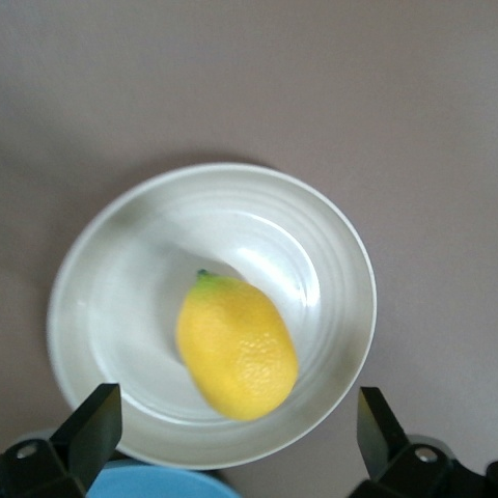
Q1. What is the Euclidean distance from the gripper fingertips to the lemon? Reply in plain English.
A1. Something like 0.044 metres.

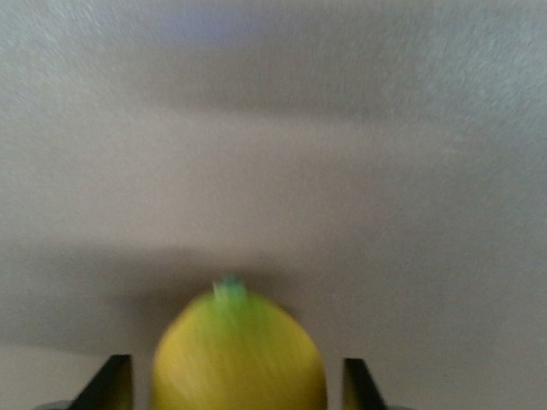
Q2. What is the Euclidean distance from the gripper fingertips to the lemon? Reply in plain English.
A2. Something like 0.049 metres.

